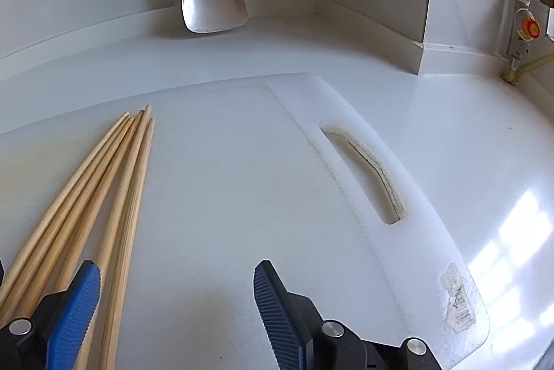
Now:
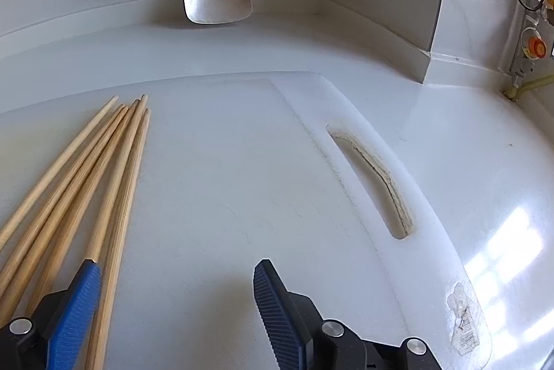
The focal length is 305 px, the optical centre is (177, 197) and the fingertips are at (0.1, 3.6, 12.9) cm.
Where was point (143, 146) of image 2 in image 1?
[148, 153]
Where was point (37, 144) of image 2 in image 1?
[52, 156]
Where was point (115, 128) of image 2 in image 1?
[122, 138]
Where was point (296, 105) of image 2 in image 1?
[290, 106]
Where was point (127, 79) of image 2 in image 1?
[134, 90]
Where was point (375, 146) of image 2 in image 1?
[368, 140]
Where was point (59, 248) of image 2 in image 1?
[73, 252]
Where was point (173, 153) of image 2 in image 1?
[176, 158]
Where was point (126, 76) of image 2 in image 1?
[133, 87]
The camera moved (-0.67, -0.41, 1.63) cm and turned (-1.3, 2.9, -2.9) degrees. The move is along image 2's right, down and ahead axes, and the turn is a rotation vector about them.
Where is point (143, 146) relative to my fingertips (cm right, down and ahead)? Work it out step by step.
Match in image 1: (148, 153)
Lens distortion: small
Without the rotation = (148, 153) rotated by (1.3, -2.9, 2.9) degrees = (135, 144)
Parallax in x = 135 - 143 = -8 px, too small to triangulate
Depth: about 18.7 cm
Right of the camera = (x - centre x) * depth / focal length = (143 - 177) * 18.7 / 305 = -2.1 cm
Down from the camera = (y - centre y) * depth / focal length = (146 - 197) * 18.7 / 305 = -3.1 cm
From the fingertips = (right, down, depth) - fingertips = (-2.1, -3.1, 18.7) - (0.1, 3.6, 12.9) = (-2.2, -6.7, 5.8) cm
Between the fingers? no
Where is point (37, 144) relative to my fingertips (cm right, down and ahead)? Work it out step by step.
Match in image 1: (52, 156)
Lens distortion: too large to triangulate
Depth: about 20.5 cm
Right of the camera: about -10.3 cm
Down from the camera: about -3.9 cm
From the fingertips = (right, down, depth) - fingertips = (-10.3, -3.9, 20.5) - (0.1, 3.6, 12.9) = (-10.4, -7.5, 7.6) cm
Between the fingers? no
